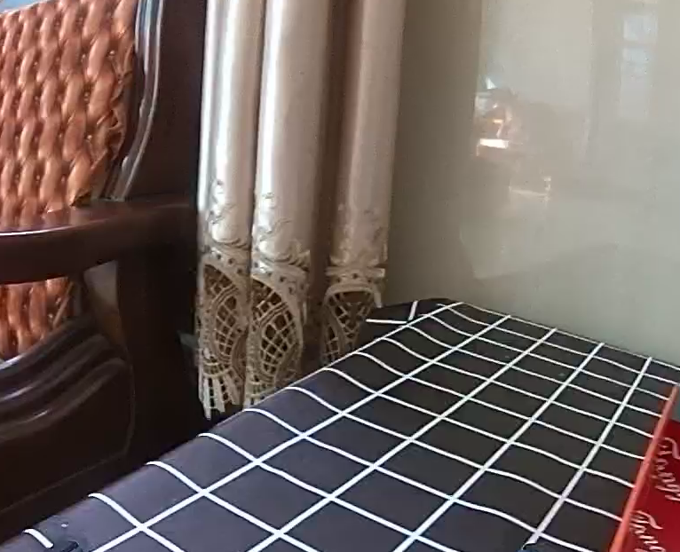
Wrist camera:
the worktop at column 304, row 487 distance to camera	0.301 metres
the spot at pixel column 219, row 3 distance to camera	0.587 metres
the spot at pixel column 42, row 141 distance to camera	0.728 metres
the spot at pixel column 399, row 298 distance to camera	0.693 metres
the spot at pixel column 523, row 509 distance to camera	0.295 metres
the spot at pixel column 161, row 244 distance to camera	0.656 metres
